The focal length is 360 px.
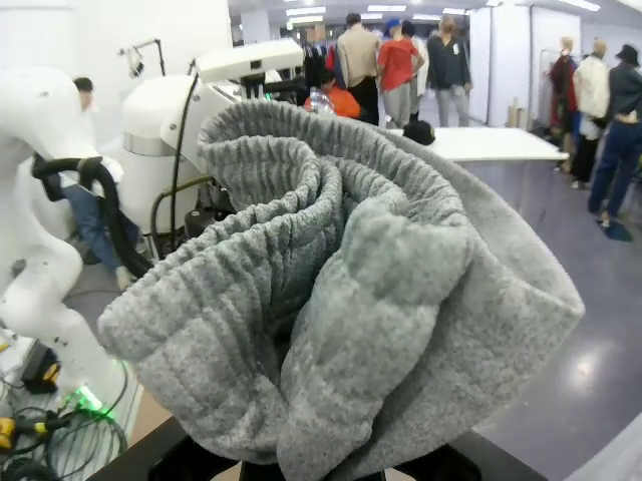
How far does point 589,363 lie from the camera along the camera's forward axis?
1451 mm

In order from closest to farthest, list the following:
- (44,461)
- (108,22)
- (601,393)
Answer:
(44,461) → (601,393) → (108,22)

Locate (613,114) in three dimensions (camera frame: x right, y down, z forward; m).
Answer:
(2.692, -1.262, 2.402)

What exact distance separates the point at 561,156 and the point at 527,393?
1.242 m

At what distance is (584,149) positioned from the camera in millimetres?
3028

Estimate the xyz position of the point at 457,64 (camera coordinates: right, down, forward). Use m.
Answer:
(1.616, -2.219, 3.723)

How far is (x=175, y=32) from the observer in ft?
10.566

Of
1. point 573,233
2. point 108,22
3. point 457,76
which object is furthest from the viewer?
point 457,76

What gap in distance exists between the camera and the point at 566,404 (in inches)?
51.23

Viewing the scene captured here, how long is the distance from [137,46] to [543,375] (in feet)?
10.264

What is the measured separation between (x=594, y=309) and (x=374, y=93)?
10.424 ft

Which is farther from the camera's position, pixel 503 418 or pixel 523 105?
pixel 523 105

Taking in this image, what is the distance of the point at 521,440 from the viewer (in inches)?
47.97

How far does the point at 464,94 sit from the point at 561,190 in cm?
169.0

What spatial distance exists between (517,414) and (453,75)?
12.490 ft

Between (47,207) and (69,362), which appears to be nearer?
(69,362)

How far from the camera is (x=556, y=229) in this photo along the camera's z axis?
253.7cm

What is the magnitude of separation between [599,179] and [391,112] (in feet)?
7.291

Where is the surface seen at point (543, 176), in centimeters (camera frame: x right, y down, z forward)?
(247.2, -83.2, 348.8)

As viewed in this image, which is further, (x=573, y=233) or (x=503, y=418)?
(x=573, y=233)

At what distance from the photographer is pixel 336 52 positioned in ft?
11.716

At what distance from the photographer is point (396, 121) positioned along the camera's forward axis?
3.694 meters

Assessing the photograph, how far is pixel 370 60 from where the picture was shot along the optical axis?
11.844ft
